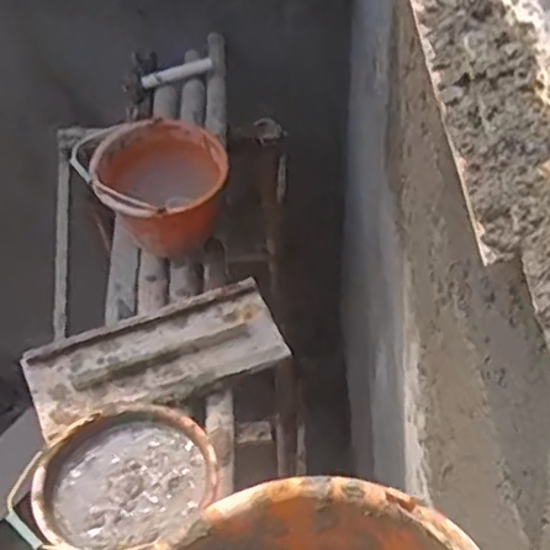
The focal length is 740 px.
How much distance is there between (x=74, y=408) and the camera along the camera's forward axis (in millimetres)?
1494

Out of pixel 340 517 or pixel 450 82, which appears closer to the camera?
pixel 340 517

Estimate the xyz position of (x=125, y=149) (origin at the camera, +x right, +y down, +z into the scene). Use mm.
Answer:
(-319, -264, 1674)

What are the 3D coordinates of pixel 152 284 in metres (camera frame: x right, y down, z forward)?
(-0.277, 0.024, 1.729)

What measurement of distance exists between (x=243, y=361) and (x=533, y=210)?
101.9cm

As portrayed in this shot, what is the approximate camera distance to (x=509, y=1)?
30.48 inches

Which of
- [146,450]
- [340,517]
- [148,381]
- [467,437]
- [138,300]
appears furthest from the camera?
[138,300]

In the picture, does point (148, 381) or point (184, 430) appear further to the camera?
point (148, 381)

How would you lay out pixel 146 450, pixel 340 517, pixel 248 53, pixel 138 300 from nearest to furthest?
pixel 340 517 < pixel 146 450 < pixel 138 300 < pixel 248 53

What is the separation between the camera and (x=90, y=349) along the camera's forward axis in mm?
1556

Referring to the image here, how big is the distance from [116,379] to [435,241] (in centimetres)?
75.6

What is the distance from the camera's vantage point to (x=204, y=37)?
7.519 ft

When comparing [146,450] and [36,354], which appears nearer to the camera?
[146,450]

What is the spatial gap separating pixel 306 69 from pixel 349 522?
6.650ft

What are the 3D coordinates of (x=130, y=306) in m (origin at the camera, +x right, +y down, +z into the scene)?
(-0.327, 0.075, 1.722)

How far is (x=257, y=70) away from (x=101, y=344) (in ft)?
3.671

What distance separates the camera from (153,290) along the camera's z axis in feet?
5.678

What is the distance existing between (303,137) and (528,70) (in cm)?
191.9

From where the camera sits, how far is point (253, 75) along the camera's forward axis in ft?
7.689

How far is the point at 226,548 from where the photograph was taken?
533 millimetres

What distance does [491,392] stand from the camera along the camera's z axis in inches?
30.95

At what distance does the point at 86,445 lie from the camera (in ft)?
4.195

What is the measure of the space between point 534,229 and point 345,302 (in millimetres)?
2205
